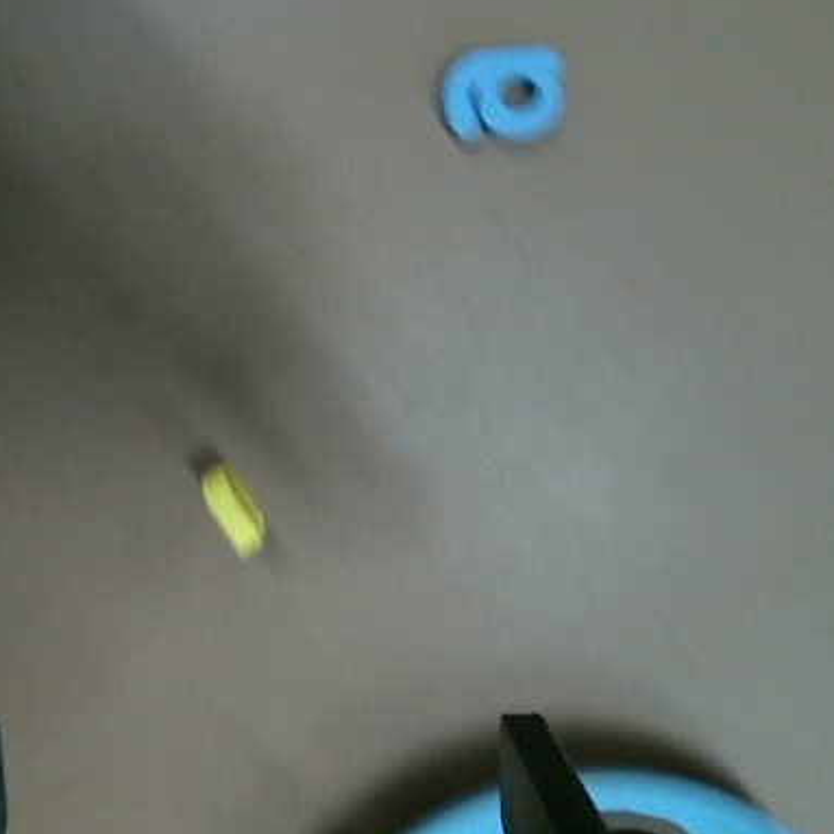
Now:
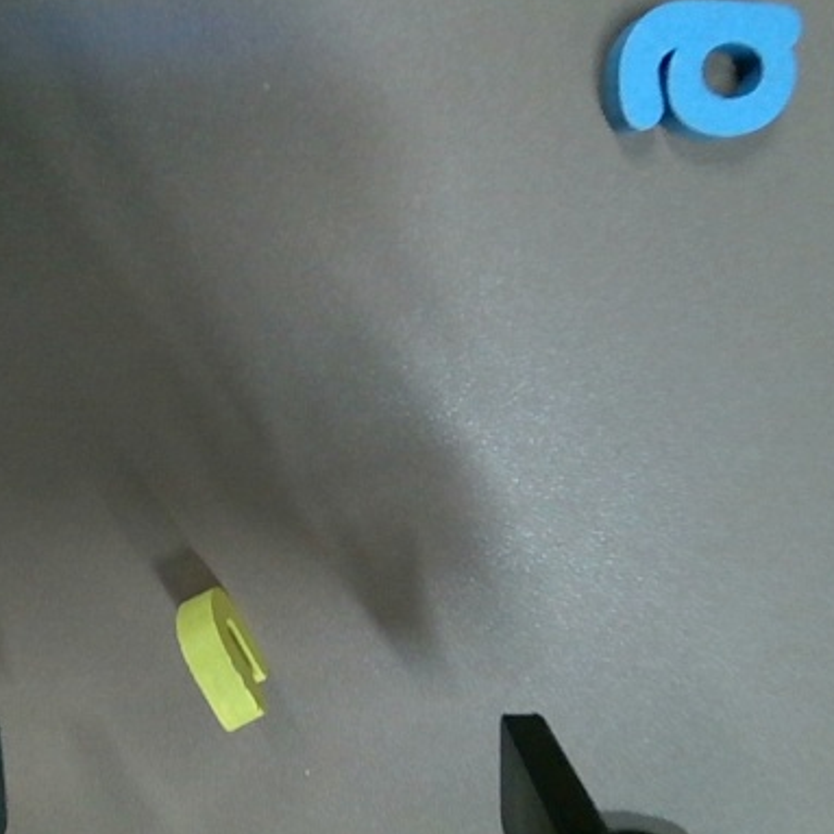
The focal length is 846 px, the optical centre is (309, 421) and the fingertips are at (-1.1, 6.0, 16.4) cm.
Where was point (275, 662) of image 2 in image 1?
[270, 509]
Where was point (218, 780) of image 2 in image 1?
[240, 603]
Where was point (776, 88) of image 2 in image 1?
[551, 103]
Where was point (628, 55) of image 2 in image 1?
[451, 87]
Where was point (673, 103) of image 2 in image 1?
[484, 117]
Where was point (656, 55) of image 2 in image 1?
[469, 87]
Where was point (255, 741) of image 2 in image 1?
[263, 570]
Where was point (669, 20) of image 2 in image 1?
[474, 63]
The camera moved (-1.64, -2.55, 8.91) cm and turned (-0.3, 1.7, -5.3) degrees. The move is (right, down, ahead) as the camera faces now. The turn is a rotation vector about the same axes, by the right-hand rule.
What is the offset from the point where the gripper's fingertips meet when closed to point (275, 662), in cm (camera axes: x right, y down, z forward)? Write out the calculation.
In image 1: (270, 509)
Lens distortion: small
Without the rotation = (270, 509) rotated by (0.3, -1.7, 5.3) degrees = (237, 500)
Parallax in y = 500 - 662 = -162 px
Pixels from centre = 500 - 421 = 79 px
Depth = (focal length * move down - pixels from centre * move ahead) / parallax = (846 * (-2.55) - 79 * 8.91) / (-162) = (-2157.3 - 703.89) / (-162) = -2861.19 / (-162) = 17.7 cm
Right of the camera = (x - centre x) * depth / focal length = (275 - 309) * 17.7 / 846 = -0.7 cm
Down from the camera = (y - centre y) * depth / focal length = (662 - 421) * 17.7 / 846 = 5.0 cm
From the fingertips = (right, down, depth) - fingertips = (-0.7, 5.0, 17.7) - (-1.1, 6.0, 16.4) = (0.4, -1.0, 1.3) cm
Between the fingers? maybe
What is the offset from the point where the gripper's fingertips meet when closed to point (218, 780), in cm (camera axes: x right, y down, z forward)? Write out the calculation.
In image 1: (240, 603)
Lens distortion: small
Without the rotation = (240, 603) rotated by (0.3, -1.7, 5.3) degrees = (198, 591)
Parallax in y = 591 - 780 = -189 px
Pixels from centre = 591 - 421 = 170 px
Depth = (focal length * move down - pixels from centre * move ahead) / parallax = (846 * (-2.55) - 170 * 8.91) / (-189) = (-2157.3 - 1514.7) / (-189) = -3672 / (-189) = 19.4 cm
Right of the camera = (x - centre x) * depth / focal length = (218 - 309) * 19.4 / 846 = -2.1 cm
Down from the camera = (y - centre y) * depth / focal length = (780 - 421) * 19.4 / 846 = 8.2 cm
From the fingertips = (right, down, depth) - fingertips = (-2.1, 8.2, 19.4) - (-1.1, 6.0, 16.4) = (-1.0, 2.2, 3.0) cm
Between the fingers? no
